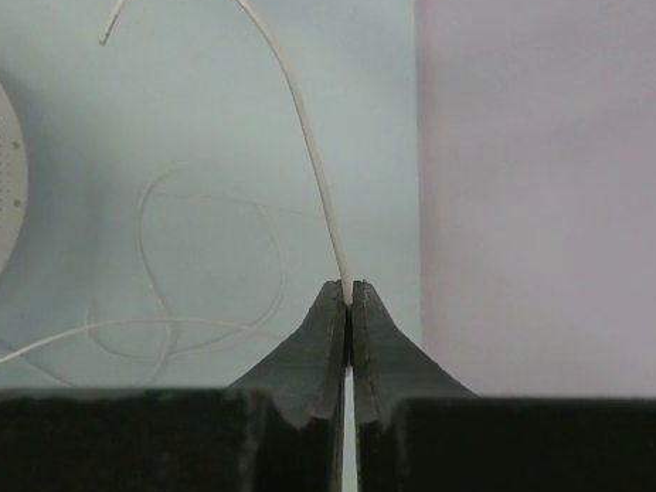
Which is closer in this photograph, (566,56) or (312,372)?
(312,372)

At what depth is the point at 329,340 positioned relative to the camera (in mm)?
101

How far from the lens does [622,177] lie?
1.620 feet

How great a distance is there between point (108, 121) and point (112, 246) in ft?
0.291

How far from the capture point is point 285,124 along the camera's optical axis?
1.682ft

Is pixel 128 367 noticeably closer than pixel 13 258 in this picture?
No

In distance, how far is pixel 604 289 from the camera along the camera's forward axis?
0.490 m

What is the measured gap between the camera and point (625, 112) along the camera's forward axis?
50.2cm

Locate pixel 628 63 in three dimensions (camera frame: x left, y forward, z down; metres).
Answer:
(-0.286, 0.508, -0.174)

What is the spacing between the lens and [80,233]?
0.369 metres

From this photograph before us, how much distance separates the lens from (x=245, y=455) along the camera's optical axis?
0.034 m

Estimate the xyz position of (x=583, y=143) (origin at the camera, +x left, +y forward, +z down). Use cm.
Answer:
(-24.9, 52.6, -10.0)

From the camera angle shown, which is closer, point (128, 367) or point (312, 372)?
point (312, 372)

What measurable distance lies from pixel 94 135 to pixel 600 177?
435 mm

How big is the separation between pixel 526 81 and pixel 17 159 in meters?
0.493

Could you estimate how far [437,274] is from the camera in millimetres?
621

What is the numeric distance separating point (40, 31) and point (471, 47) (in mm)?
461

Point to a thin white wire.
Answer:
(336, 243)
